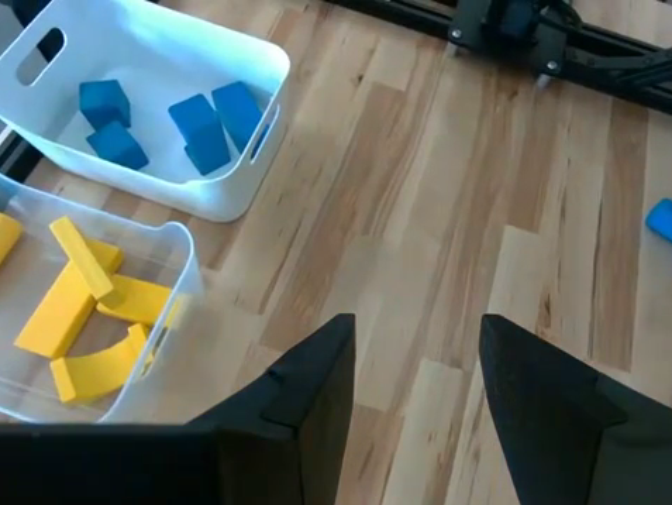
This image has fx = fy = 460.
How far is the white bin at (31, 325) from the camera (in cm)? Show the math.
Real size ≈ 16.4 cm
Opposite edges: (3, 411), (71, 204)
Size in the image = √((71 − 3)² + (411 − 204)²) = 218 px
Depth = focal length × real size ÷ size in the image = 460 × 16.4 ÷ 218 = 34.6 cm
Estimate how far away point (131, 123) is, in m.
0.409
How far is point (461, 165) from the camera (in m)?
0.443
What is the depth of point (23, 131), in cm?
33.2
